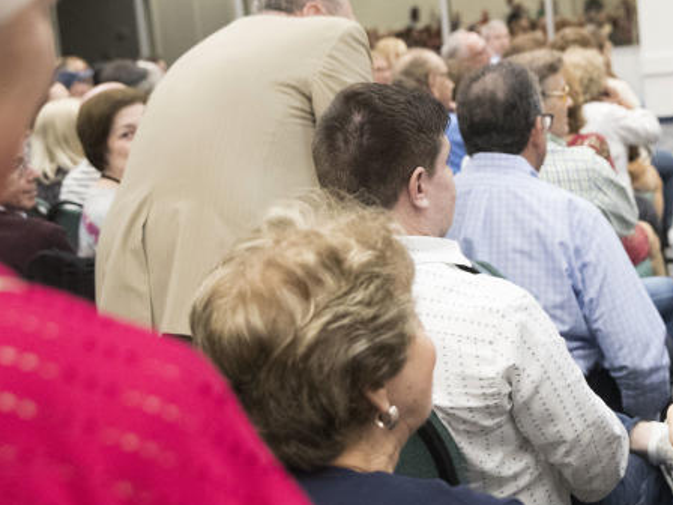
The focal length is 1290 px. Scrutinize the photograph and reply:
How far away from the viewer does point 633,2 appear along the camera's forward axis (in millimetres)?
13630

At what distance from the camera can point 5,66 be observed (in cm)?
63

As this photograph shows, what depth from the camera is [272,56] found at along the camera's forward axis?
269 cm

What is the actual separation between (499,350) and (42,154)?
3.51 meters

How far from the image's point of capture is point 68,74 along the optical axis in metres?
9.20

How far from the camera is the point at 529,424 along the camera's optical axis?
209 cm

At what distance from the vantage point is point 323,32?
275 cm

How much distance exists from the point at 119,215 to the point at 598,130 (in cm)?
330

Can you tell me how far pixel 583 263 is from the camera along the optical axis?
2.95m

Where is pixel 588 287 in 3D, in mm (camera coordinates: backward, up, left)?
(-2946, -82, -583)

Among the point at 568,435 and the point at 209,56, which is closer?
the point at 568,435

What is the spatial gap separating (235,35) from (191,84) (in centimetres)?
18

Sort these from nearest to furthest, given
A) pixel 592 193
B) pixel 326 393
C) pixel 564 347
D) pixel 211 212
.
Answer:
pixel 326 393 < pixel 564 347 < pixel 211 212 < pixel 592 193

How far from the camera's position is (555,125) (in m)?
4.88

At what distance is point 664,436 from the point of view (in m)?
2.51

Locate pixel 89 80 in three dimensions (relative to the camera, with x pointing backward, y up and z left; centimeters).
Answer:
(-898, 118, 168)

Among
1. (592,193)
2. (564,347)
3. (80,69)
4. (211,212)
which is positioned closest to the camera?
(564,347)

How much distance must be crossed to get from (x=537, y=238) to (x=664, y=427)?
595mm

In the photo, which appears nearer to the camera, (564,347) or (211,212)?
(564,347)

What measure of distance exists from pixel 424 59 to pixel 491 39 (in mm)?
3509

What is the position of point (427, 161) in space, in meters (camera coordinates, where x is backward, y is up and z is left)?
(-2.43, 0.17, -0.17)

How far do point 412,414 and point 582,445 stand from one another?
2.45 feet
